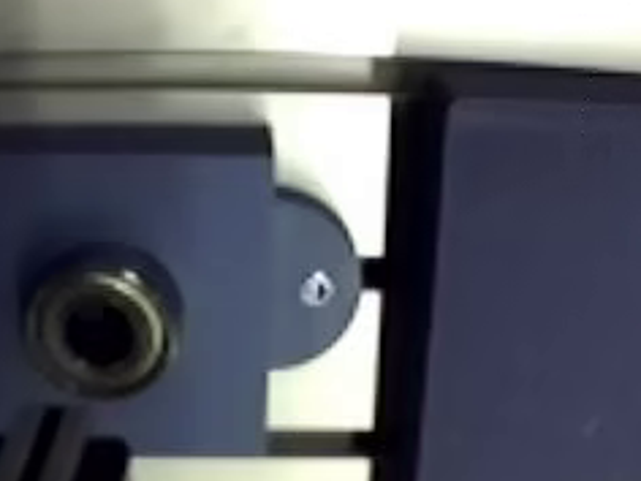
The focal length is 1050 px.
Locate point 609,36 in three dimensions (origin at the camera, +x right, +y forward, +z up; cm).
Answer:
(6.9, 24.0, 4.9)

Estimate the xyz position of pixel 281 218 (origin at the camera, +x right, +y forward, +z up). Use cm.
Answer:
(-0.9, 24.3, 0.5)

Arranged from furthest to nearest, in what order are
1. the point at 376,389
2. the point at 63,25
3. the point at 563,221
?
1. the point at 376,389
2. the point at 563,221
3. the point at 63,25

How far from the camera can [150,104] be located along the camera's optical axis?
23.8 centimetres

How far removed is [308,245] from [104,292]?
0.170ft

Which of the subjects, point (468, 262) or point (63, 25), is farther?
point (468, 262)

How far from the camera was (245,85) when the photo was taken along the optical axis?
0.242 metres

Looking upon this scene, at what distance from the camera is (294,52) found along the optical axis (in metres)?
0.243

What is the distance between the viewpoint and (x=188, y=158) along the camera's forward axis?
0.720 feet

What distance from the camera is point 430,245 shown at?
22.9cm

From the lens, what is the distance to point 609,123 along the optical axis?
24.2cm

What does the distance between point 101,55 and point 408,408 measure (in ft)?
0.367

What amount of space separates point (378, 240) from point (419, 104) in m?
0.036

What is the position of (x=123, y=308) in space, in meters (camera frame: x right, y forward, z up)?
(-0.042, 0.220, -0.014)

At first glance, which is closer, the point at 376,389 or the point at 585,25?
the point at 585,25

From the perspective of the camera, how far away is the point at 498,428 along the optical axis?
0.271 m

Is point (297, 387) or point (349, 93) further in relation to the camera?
point (297, 387)

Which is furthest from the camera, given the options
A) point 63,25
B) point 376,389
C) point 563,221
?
point 376,389

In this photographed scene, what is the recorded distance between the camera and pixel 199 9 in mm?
231

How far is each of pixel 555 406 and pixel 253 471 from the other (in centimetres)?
8.3

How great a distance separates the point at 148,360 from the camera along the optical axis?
22.4cm

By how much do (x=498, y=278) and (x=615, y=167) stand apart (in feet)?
0.131

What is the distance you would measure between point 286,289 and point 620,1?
0.348 ft
